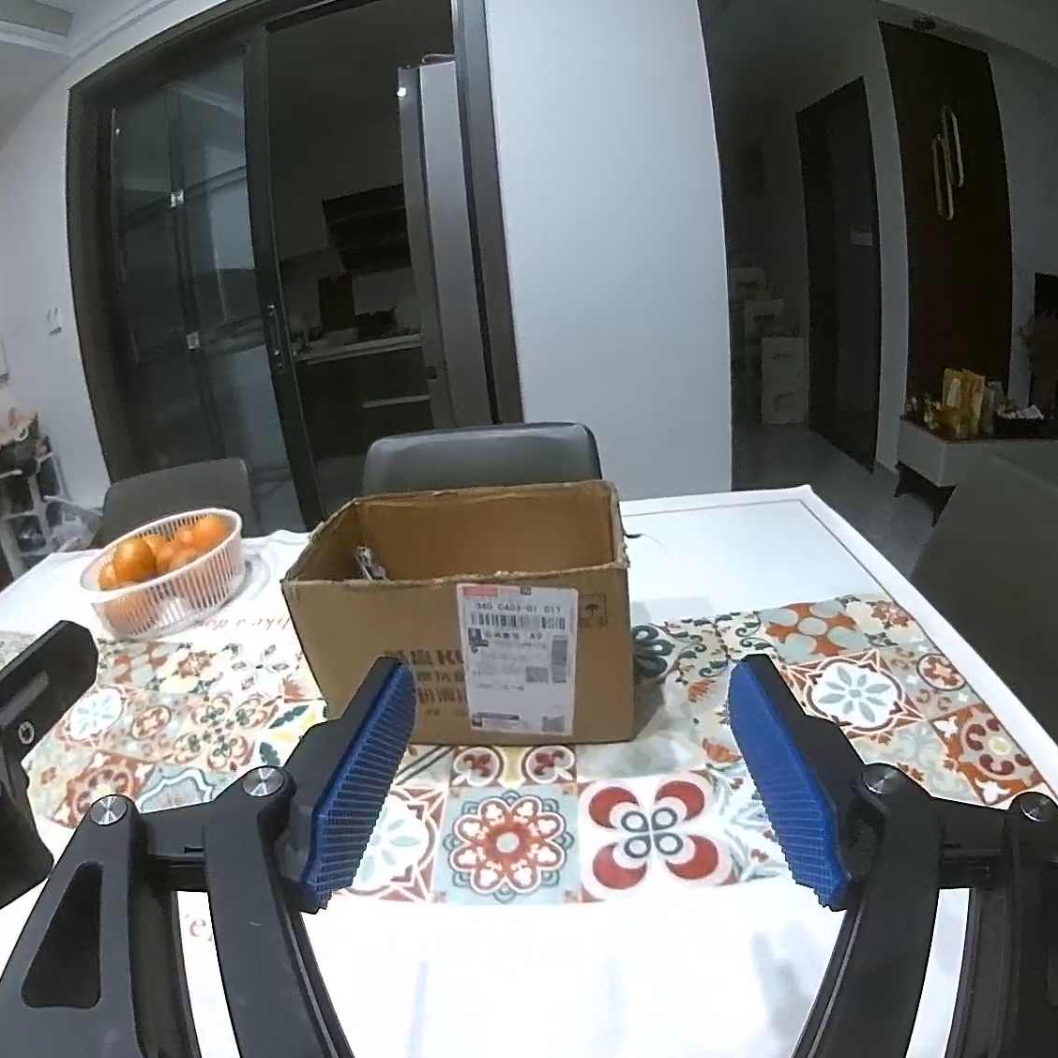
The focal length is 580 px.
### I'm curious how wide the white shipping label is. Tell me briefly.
About 7.2 cm.

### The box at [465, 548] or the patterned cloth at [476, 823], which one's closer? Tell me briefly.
Closer: the patterned cloth

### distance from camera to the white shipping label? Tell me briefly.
I'd estimate 35.1 cm.

